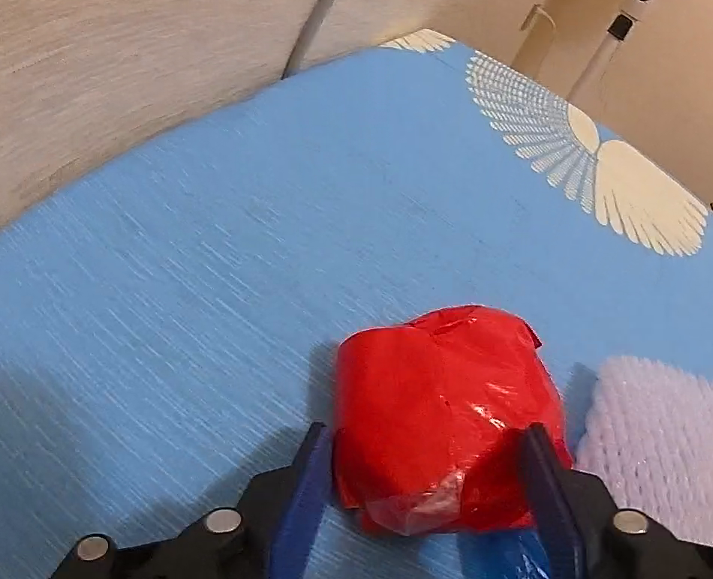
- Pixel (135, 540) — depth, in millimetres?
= 89
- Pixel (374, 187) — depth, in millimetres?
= 206
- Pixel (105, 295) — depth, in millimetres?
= 126
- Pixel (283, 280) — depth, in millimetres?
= 154
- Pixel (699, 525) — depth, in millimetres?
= 107
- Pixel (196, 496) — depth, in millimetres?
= 101
